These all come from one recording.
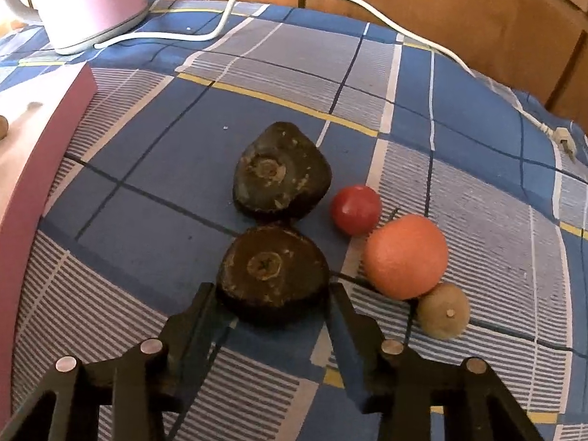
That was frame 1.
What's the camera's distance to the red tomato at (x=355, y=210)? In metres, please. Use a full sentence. The distance from the camera to the red tomato at (x=355, y=210) is 0.134 metres.
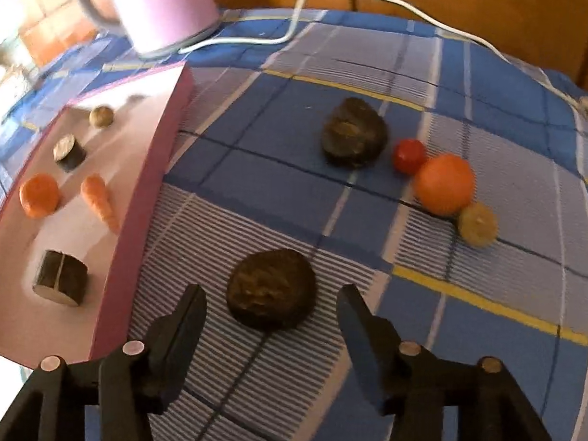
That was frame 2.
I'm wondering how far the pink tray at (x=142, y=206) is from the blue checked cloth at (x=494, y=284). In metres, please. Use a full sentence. The Euclidean distance from the blue checked cloth at (x=494, y=284) to the pink tray at (x=142, y=206) measures 0.224 metres.
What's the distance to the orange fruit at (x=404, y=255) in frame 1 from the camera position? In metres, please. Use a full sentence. The depth of the orange fruit at (x=404, y=255) in frame 1 is 0.109 metres.
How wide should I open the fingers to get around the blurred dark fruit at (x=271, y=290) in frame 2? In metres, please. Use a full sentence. The width of the blurred dark fruit at (x=271, y=290) in frame 2 is 0.042 metres.
